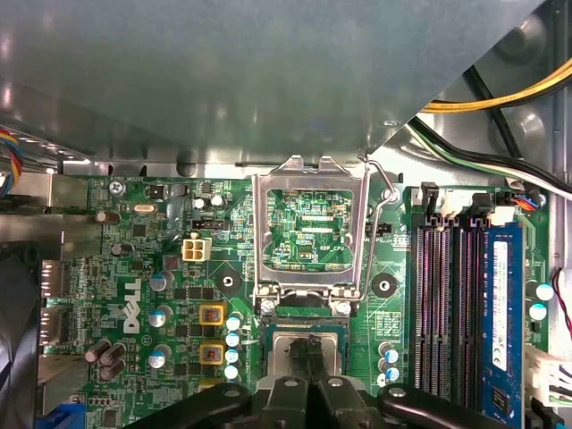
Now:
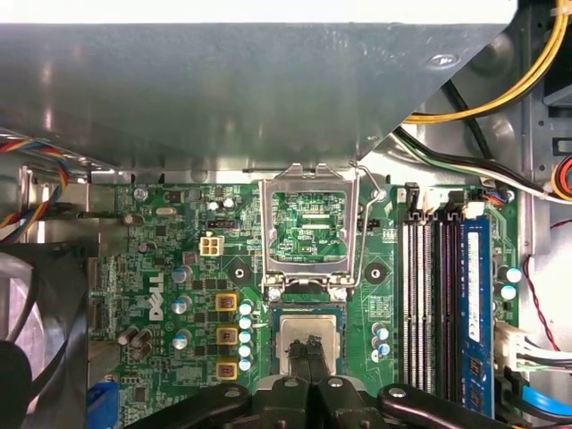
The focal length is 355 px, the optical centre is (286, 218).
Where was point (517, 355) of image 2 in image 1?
[551, 387]
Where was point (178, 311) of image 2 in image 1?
[156, 323]
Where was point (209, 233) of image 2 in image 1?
[194, 235]
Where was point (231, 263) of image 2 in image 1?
[219, 269]
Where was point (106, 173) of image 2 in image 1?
[81, 164]
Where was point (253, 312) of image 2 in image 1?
[242, 326]
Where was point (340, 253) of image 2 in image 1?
[345, 261]
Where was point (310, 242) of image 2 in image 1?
[310, 248]
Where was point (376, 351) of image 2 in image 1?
[383, 375]
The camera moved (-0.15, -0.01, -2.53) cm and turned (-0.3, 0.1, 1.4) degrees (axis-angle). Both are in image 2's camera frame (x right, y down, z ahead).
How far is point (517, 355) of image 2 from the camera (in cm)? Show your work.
In image 1: (551, 387)
Lens distortion: small
Corrected for the turn = (551, 387) rotated by (0.3, -0.1, -1.4) degrees = (553, 378)
Shift in x = 553 - 517 = 36 px
Pixels from centre = 553 - 286 = 267 px
Depth = (focal length × move right - pixels from centre × move ahead) / shift = (355 × (-0.15) - 267 × (-2.53)) / 36 = (-53.25 - (-675.51)) / 36 = 622.26 / 36 = 17.3 cm
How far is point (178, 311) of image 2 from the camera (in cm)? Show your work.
In image 1: (156, 323)
Lens distortion: small
Corrected for the turn = (156, 323) rotated by (0.3, -0.1, -1.4) degrees = (158, 324)
Shift in x = 158 - 178 = -20 px
Pixels from centre = 158 - 286 = -128 px
Depth = (focal length × move right - pixels from centre × move ahead) / shift = (355 × (-0.15) - (-128) × (-2.53)) / (-20) = (-53.25 - 323.84) / (-20) = -377.09 / (-20) = 18.9 cm
